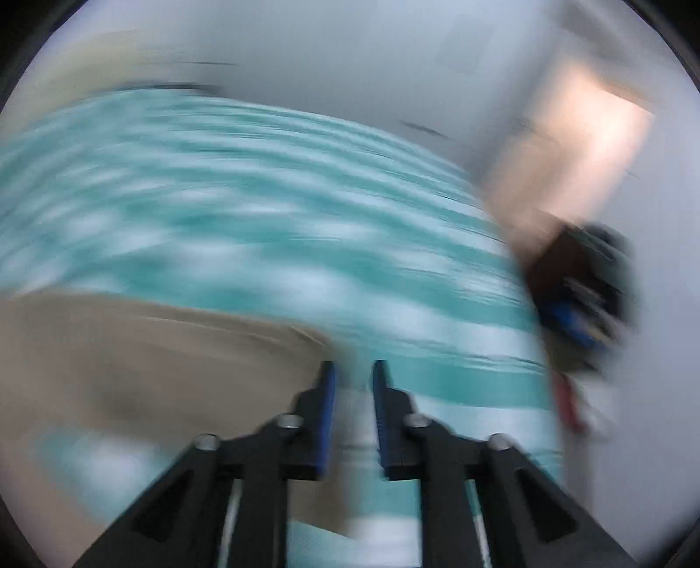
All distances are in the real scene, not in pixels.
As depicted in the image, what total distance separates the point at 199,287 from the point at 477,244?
67.9 centimetres

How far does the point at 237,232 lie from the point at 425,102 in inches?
69.79

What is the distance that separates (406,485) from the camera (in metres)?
0.281

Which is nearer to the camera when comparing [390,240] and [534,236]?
[390,240]

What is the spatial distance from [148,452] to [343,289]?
1.209ft

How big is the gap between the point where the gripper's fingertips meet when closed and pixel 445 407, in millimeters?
300

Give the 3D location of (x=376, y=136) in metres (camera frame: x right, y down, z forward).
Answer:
(0.097, -0.711, 1.012)

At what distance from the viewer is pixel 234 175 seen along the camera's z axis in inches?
20.67

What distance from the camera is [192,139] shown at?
22.83 inches

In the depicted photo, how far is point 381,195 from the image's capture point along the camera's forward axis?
0.681 m

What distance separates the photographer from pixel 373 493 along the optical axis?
266 millimetres

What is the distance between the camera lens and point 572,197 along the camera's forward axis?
1.401 metres

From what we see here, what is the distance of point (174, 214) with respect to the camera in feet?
1.323

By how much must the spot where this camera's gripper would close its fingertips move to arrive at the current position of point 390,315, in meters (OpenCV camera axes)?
(0.060, -0.011, 0.313)

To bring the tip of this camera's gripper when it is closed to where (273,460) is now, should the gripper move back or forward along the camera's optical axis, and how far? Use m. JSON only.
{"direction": "back", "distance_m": 0.071}

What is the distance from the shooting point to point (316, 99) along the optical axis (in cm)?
148.7

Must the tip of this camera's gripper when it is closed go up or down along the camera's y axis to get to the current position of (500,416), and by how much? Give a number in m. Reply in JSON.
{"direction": "down", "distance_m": 0.152}

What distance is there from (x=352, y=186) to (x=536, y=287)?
49.46 inches

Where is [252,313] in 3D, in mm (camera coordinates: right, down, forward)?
(-142, 18, 357)

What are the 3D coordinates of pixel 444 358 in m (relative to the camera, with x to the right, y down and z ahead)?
(0.149, 0.095, 0.420)

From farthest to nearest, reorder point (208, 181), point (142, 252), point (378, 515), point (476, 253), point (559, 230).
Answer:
1. point (559, 230)
2. point (476, 253)
3. point (208, 181)
4. point (142, 252)
5. point (378, 515)

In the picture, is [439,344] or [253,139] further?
[253,139]

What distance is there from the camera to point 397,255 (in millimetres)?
543

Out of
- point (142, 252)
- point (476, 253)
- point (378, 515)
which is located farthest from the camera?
point (476, 253)

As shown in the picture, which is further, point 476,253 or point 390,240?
point 476,253

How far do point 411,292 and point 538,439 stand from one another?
0.376m

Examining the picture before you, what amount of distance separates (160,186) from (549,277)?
173.0 cm
